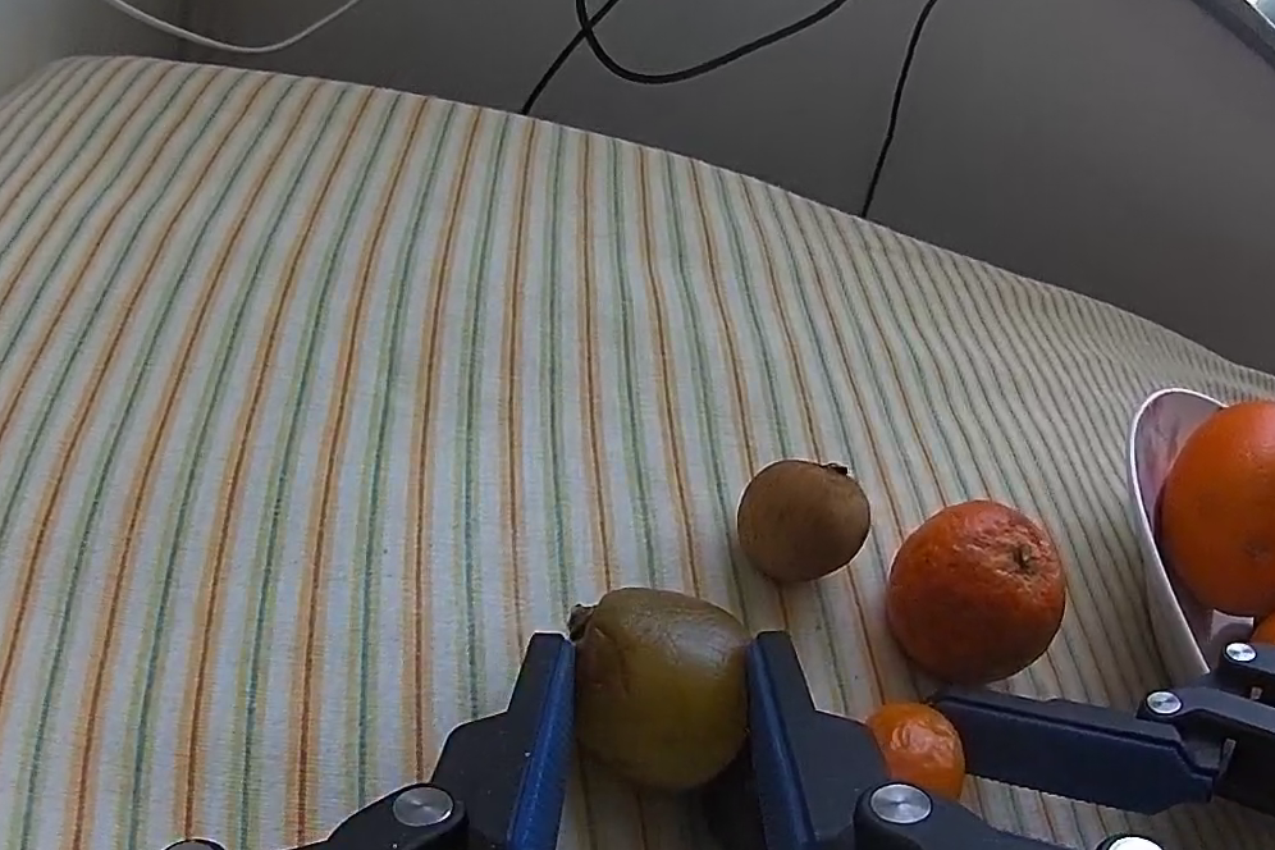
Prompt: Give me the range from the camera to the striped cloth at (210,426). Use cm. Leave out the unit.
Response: 13.8

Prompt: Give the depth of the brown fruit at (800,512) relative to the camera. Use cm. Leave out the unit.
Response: 15.3

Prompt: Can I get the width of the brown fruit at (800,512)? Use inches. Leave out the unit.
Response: 1.1

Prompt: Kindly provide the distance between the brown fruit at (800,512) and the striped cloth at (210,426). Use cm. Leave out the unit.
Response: 12.0

